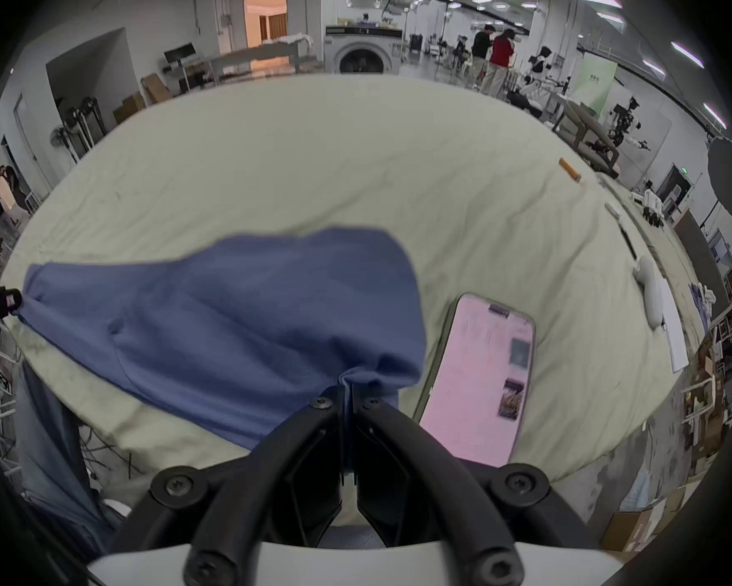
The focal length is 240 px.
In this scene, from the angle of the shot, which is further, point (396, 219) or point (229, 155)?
point (229, 155)

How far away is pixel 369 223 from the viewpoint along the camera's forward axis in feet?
0.742

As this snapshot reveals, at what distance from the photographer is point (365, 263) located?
0.171 meters

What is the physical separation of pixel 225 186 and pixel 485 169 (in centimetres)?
37.2

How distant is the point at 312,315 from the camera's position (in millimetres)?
122

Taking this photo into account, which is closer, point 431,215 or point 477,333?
point 477,333

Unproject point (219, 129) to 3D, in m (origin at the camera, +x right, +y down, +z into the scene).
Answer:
(-0.292, -0.330, 0.342)

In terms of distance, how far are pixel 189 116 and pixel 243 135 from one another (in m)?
0.372

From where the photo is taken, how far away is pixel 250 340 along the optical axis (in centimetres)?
12.0

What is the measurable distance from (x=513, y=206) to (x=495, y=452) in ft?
0.938

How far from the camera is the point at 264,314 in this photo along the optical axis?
0.402 ft

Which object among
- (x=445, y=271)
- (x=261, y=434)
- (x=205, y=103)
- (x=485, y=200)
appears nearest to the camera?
(x=261, y=434)

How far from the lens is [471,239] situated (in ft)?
0.743

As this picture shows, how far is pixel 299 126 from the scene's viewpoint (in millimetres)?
337

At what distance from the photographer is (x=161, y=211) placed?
22.2cm

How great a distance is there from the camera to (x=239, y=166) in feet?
0.883

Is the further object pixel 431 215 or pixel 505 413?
pixel 431 215

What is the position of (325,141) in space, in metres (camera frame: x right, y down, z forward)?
(-0.059, -0.229, 0.308)

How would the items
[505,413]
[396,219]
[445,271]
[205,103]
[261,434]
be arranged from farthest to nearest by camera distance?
1. [205,103]
2. [396,219]
3. [445,271]
4. [505,413]
5. [261,434]

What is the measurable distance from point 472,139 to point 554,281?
0.321 meters

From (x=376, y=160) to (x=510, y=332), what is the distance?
0.260m

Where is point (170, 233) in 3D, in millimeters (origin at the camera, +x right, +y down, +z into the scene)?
(-223, -67, 205)

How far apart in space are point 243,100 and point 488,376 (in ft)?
2.596
